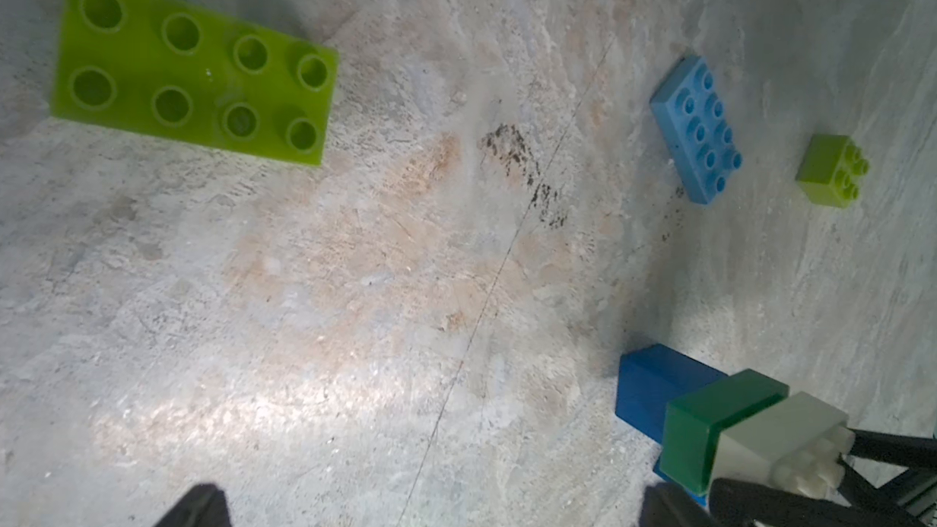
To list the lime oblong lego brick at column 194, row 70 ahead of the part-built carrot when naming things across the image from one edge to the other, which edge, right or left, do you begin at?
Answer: left
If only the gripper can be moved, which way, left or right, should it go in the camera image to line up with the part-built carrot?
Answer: right
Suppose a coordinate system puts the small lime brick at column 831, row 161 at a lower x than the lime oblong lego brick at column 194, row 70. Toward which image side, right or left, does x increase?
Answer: left
